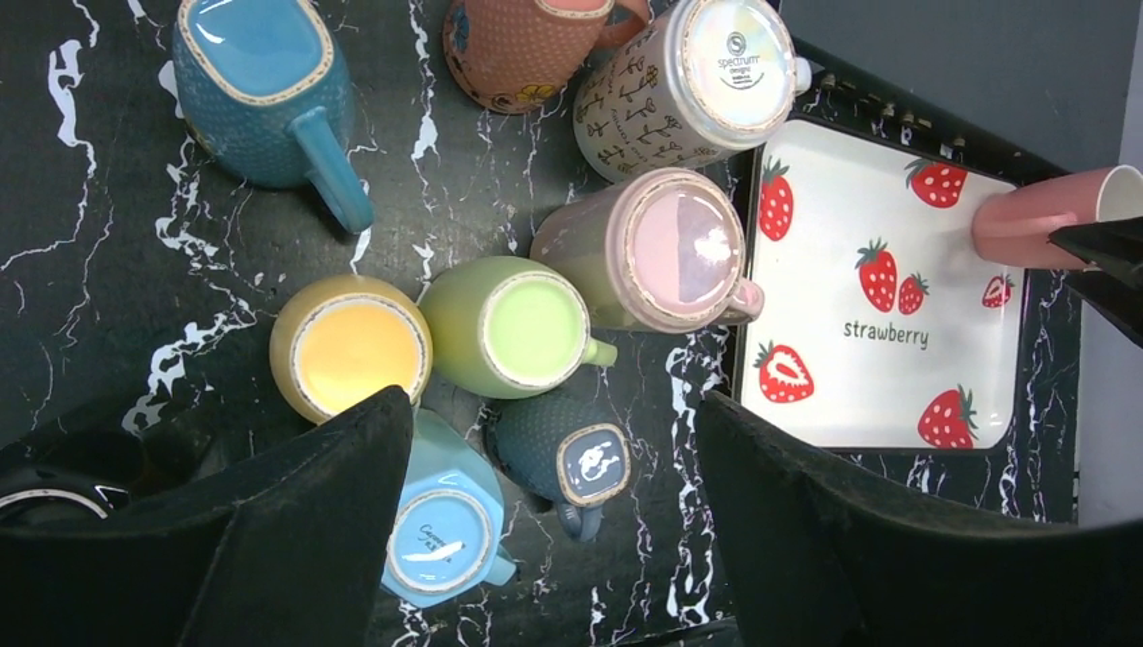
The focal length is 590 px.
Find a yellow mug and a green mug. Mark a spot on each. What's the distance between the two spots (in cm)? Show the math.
Yellow mug: at (351, 343), depth ≈ 24.6 cm
Green mug: at (502, 306), depth ≈ 27.2 cm
Gap across the image ≈ 6.3 cm
Depth gap = 27.2 - 24.6 = 2.6 cm
Distance = sqrt(gap across the image^2 + depth gap^2) = sqrt(6.3^2 + 2.6^2) = 6.8 cm
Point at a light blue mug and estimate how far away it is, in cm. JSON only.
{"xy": [259, 61], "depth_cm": 22.7}
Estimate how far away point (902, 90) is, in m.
0.456
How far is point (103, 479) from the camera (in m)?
0.210
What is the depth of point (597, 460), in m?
0.309
